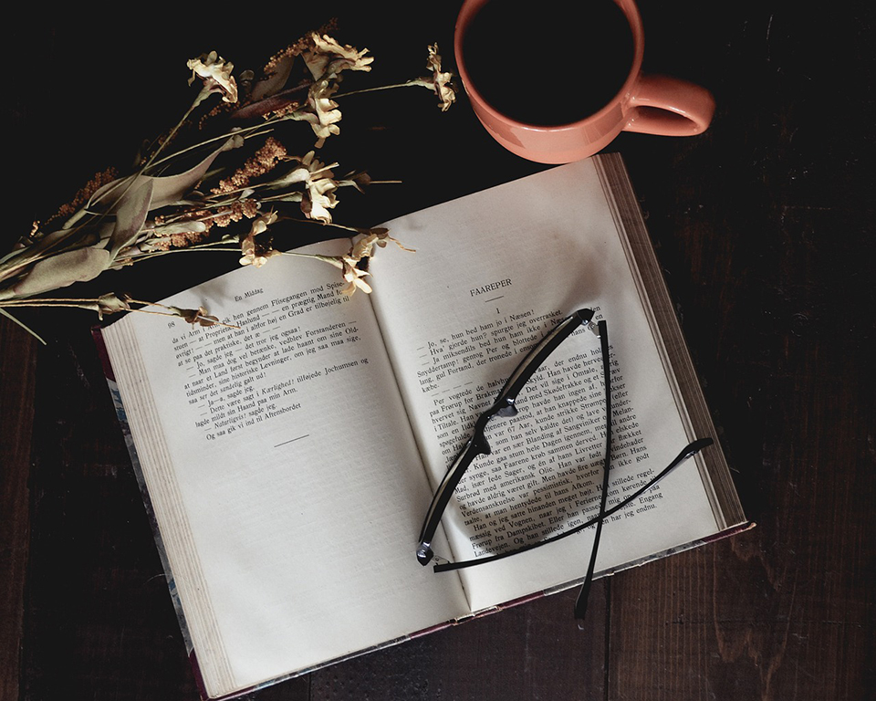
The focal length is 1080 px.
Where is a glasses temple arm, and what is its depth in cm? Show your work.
Pixel: (605, 472)
Edge pixels: (580, 625), (605, 324)
Size in the image = √((605 - 580)² + (625 - 324)²) = 302 px
Real size ≈ 14.3 cm
Depth = focal length × real size / size in the image = 1080 × 14.3 / 302 = 51.1 cm
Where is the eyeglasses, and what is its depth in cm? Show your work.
Pixel: (510, 410)
Edge pixels: (458, 569), (606, 325)
Size in the image = √((606 - 458)² + (569 - 325)²) = 285 px
Real size ≈ 13.5 cm
Depth = focal length × real size / size in the image = 1080 × 13.5 / 285 = 51.2 cm
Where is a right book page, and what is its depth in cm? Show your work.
Pixel: (562, 405)
Edge pixels: (489, 190), (599, 570)
Size in the image = √((599 - 489)² + (570 - 190)²) = 396 px
Real size ≈ 19.0 cm
Depth = focal length × real size / size in the image = 1080 × 19.0 / 396 = 51.8 cm
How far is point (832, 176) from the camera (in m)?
0.531
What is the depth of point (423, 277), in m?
0.520
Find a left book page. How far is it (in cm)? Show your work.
Pixel: (277, 472)
Edge pixels: (226, 275), (325, 662)
Size in the image = √((325 - 226)² + (662 - 275)²) = 399 px
Real size ≈ 19.0 cm
Depth = focal length × real size / size in the image = 1080 × 19.0 / 399 = 51.4 cm
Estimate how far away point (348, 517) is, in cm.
51.3
